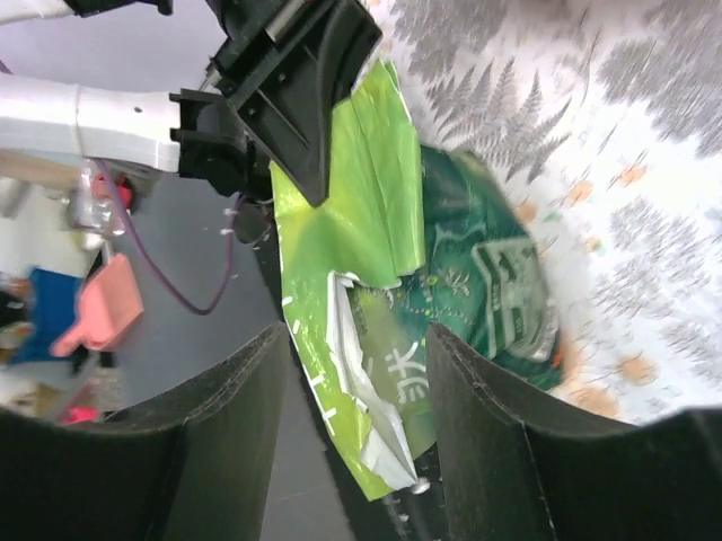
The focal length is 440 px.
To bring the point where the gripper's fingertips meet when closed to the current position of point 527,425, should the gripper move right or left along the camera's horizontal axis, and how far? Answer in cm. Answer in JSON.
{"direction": "right", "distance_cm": 2.7}

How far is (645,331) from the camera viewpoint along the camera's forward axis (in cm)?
28.7

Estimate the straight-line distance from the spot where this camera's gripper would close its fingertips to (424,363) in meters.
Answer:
0.093

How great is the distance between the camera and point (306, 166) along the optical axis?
0.283m

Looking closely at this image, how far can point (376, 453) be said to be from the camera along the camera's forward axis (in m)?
0.205

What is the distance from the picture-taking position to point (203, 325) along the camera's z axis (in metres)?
0.606

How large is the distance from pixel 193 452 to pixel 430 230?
8.13 inches

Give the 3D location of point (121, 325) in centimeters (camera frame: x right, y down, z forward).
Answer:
(-40.1, 8.3, 73.4)

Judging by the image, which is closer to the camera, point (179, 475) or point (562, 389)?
point (179, 475)

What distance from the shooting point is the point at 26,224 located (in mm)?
2343

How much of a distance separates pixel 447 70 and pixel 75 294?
2235 mm

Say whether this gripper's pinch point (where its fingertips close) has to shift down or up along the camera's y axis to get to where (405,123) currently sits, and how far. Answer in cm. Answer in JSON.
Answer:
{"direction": "up", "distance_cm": 10.1}

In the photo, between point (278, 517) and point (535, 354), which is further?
point (278, 517)

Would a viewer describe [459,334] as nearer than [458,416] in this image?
No

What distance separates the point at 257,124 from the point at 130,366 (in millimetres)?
584

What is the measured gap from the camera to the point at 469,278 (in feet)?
0.832

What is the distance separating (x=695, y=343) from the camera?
27.0cm

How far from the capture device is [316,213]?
0.912 feet

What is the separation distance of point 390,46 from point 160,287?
1.622 feet

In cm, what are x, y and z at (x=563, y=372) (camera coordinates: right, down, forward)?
(14.2, 6.8, 31.0)

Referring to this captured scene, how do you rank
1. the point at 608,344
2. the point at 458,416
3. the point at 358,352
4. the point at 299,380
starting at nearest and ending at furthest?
the point at 458,416 < the point at 358,352 < the point at 608,344 < the point at 299,380

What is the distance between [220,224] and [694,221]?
1.768ft

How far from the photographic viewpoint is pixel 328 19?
0.254 metres

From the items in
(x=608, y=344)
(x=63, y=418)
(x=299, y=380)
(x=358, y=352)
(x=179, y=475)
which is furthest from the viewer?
(x=63, y=418)

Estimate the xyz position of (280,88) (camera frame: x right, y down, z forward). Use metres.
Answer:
(-0.051, -0.118, 0.277)

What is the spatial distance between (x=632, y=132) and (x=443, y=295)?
19.9 centimetres

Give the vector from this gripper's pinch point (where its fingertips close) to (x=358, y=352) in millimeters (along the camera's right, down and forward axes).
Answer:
(0, 20, 76)
